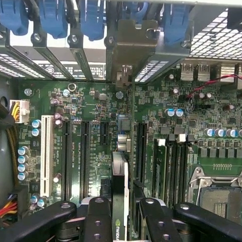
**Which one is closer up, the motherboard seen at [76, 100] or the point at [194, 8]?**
the point at [194, 8]

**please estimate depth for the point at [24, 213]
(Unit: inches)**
approx. 7.9 in

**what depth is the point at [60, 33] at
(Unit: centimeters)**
approx. 10.2 cm

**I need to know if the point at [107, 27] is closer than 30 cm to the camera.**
yes

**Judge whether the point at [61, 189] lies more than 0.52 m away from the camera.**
no

